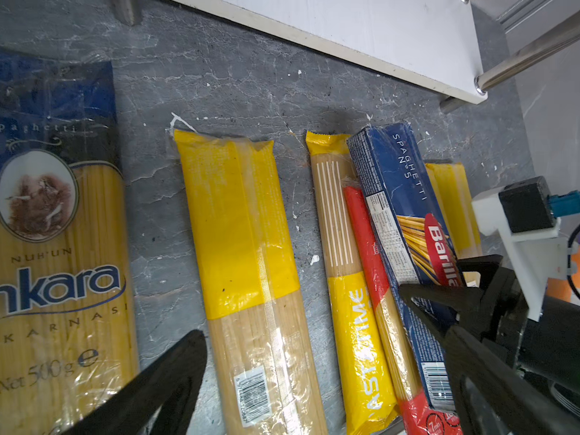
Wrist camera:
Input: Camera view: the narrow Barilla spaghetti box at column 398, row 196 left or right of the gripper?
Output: Right
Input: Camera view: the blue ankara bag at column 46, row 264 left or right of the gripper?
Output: Left
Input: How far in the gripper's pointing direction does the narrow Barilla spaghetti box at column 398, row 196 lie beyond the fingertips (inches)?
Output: 6.0 in
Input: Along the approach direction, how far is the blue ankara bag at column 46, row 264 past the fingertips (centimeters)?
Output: 6.2 cm
